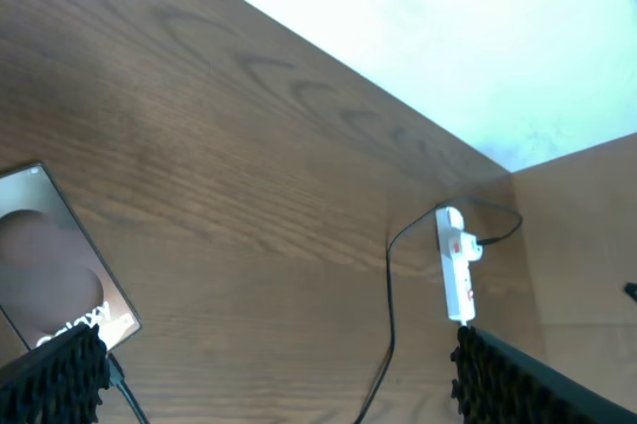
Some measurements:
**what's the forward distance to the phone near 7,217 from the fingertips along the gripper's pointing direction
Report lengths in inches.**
Roughly 7.4 in ahead of the tips.

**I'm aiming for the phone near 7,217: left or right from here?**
My answer: left.

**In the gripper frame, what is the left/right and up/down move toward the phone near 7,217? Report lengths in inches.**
Shift 8.4 in left and 2.3 in down.

